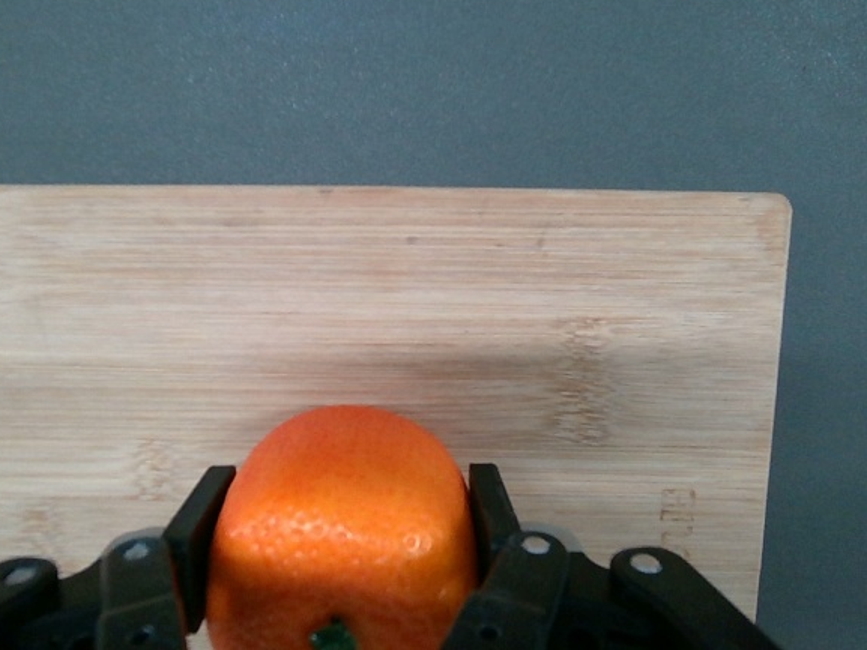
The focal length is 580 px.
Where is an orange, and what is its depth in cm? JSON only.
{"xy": [344, 545], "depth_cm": 11.3}
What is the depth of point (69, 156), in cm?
17.2
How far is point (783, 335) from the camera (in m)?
0.175
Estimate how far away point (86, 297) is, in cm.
16.5
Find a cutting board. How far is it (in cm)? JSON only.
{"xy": [110, 338], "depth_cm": 16.6}
